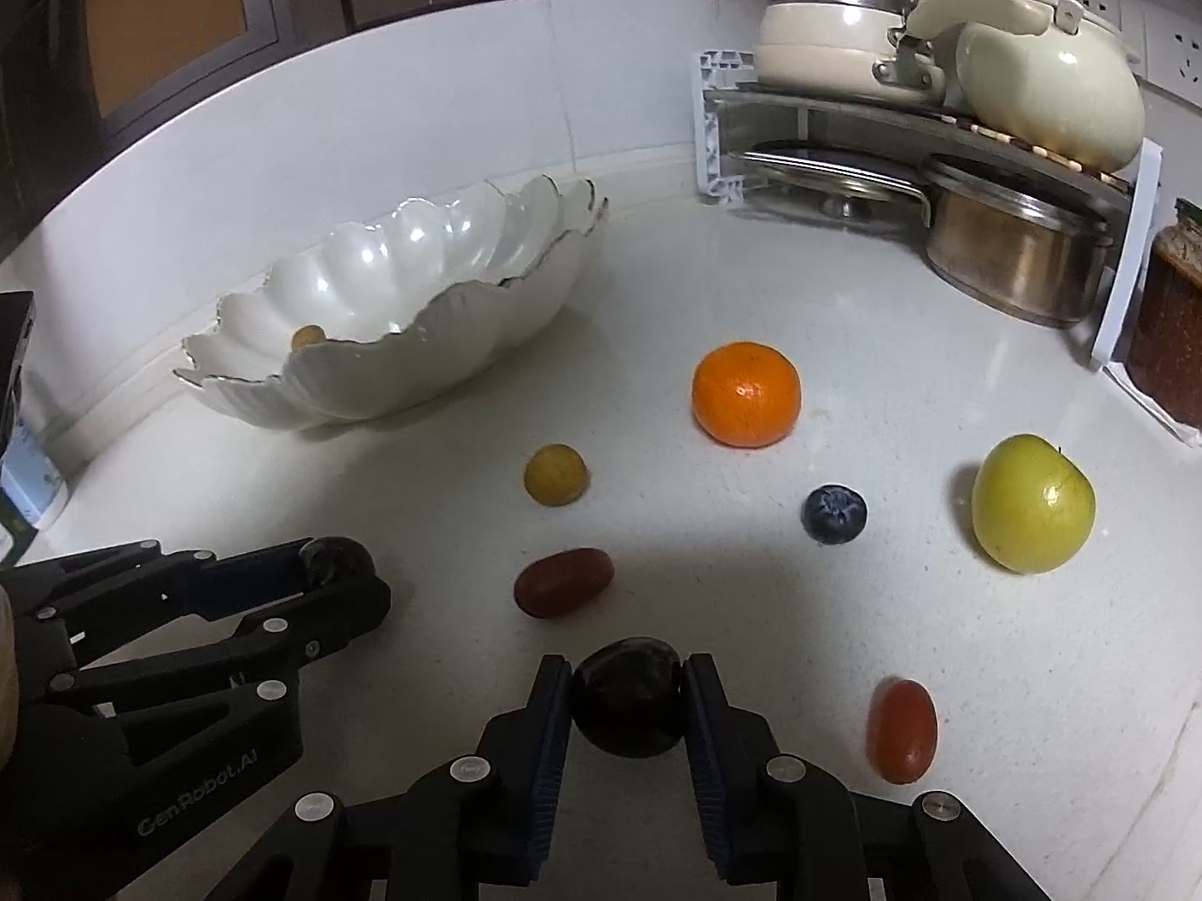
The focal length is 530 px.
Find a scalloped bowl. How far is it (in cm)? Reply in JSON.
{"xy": [397, 340], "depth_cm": 18.7}
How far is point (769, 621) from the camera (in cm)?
15.5
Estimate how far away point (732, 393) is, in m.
0.19
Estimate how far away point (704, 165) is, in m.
0.41
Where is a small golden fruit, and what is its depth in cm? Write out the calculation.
Position in the image: (558, 474)
Opposite edges: (533, 498), (578, 453)
Size in pixels = sqrt((578 - 533)^2 + (498 - 453)^2) = 64 px
Physical size ≈ 2.3 cm
Distance = focal length * physical size / size in pixels = 530 * 2.3 / 64 = 19.0 cm
